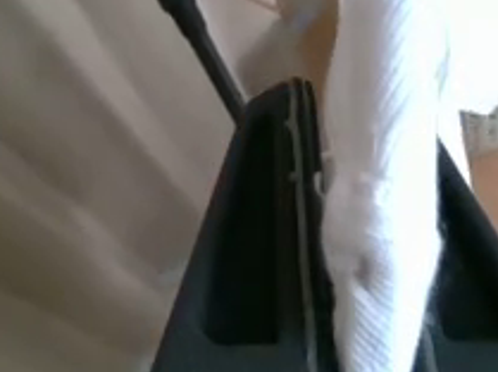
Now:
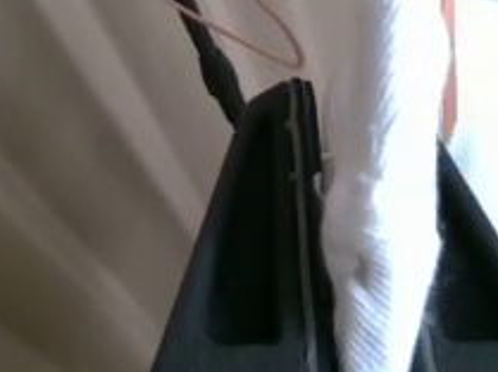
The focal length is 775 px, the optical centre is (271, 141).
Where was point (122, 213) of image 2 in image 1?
[66, 131]
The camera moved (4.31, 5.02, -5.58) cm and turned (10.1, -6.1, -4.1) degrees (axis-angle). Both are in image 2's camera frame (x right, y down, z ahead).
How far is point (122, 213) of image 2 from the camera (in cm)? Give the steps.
In image 1: (66, 131)
Lens distortion: small
With the camera's turn undone = (66, 131) rotated by (-10.1, 6.1, 4.1) degrees = (147, 256)
Shift in y = 256 - 213 = 43 px
Pixels from centre = 256 - 141 = 115 px
Depth = (focal length × move down - pixels from centre × move ahead) / shift = (775 × 5.02 - 115 × (-5.58)) / 43 = (3890.5 - (-641.7)) / 43 = 4532.2 / 43 = 105.4 cm
